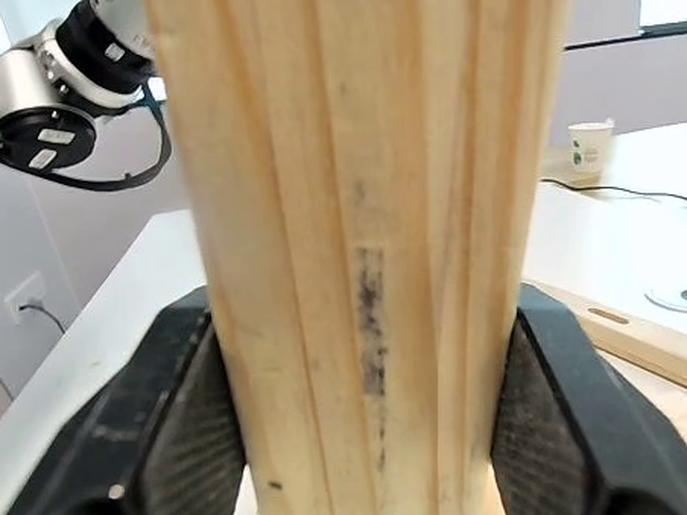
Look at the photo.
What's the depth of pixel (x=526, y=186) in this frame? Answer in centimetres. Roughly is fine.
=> 6
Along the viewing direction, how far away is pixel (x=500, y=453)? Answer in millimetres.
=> 73
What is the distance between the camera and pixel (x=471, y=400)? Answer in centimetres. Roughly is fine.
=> 7
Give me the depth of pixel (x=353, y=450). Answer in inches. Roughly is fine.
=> 3
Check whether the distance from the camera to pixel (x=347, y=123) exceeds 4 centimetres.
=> Yep
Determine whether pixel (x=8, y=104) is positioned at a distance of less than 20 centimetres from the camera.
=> Nope
